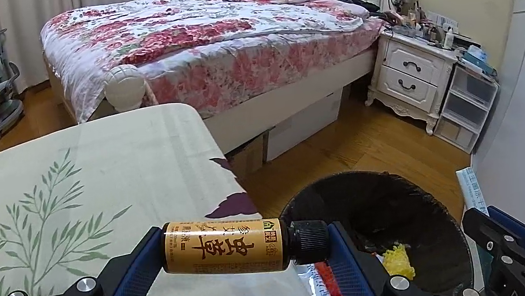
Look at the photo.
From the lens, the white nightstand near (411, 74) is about 1406 mm away.
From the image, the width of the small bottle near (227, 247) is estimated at 21 mm.
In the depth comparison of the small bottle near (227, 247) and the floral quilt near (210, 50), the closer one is the small bottle.
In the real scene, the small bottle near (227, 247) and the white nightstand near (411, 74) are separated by 1783 mm, point to point.
